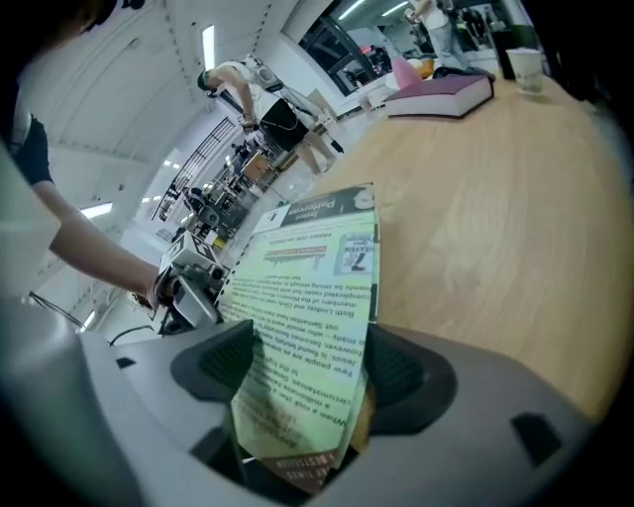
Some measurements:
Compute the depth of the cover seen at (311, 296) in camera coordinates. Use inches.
3.9 inches

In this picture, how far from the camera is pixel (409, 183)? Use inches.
6.2 inches

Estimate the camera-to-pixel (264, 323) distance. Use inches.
4.0 inches

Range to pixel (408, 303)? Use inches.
4.0 inches

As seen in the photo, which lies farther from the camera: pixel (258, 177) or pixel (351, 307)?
pixel (258, 177)

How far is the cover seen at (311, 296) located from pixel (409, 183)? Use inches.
7.1 inches

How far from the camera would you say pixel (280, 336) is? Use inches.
3.7 inches

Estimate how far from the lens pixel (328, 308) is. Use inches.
3.6 inches

